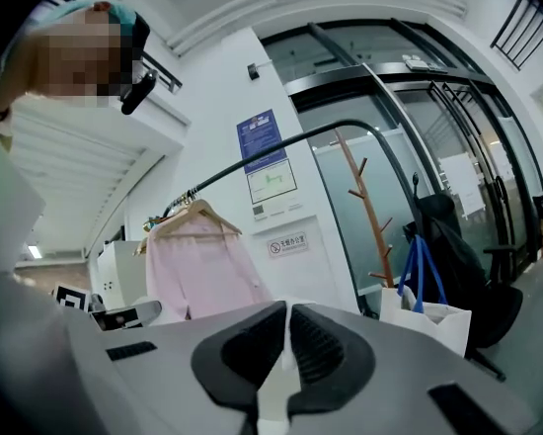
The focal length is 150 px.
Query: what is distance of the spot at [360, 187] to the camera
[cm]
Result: 61.9cm
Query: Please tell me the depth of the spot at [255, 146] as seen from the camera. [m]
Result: 0.992m
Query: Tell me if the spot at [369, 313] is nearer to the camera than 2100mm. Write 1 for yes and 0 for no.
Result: 1
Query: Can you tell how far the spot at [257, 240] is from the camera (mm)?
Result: 941mm
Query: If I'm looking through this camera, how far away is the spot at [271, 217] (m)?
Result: 0.892m
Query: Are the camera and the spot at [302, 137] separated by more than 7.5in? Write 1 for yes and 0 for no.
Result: 1
